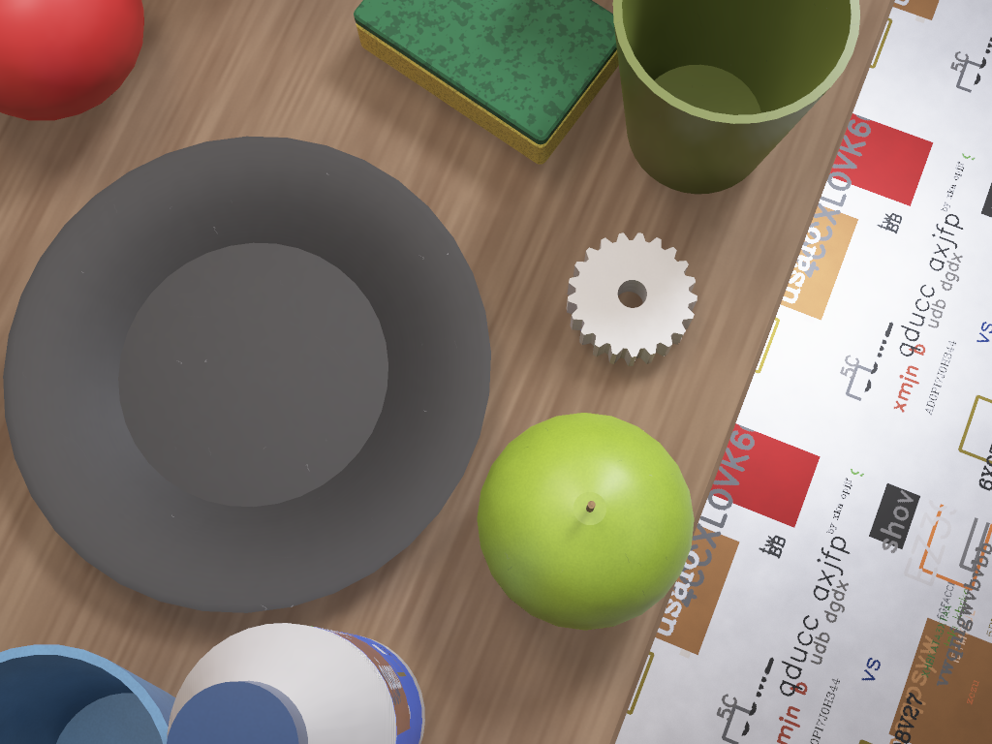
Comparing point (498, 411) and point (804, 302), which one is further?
point (804, 302)

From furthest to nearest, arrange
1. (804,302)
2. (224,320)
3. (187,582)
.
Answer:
(804,302)
(224,320)
(187,582)

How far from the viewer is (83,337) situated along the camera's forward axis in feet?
1.614

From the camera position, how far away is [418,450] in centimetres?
47.8

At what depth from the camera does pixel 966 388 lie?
1.257m

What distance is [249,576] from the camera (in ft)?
1.532

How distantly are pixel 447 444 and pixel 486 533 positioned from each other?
0.053 m

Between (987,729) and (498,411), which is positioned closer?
(498,411)

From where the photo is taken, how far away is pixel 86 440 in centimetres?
48.3

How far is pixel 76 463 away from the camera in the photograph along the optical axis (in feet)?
1.572

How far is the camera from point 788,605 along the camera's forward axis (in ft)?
3.981

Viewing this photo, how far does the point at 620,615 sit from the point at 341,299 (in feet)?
0.544

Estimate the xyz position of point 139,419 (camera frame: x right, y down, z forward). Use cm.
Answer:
(-13.6, 1.8, 49.1)

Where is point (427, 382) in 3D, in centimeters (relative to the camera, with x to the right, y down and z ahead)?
(-2.6, 0.4, 48.5)

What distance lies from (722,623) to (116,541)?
83.8 cm

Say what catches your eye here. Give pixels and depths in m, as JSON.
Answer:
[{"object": "plate", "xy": [247, 374], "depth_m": 0.494}, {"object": "cup", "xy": [725, 78], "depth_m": 0.517}]

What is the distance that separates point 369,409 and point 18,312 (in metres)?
0.138

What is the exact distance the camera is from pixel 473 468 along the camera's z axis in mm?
488
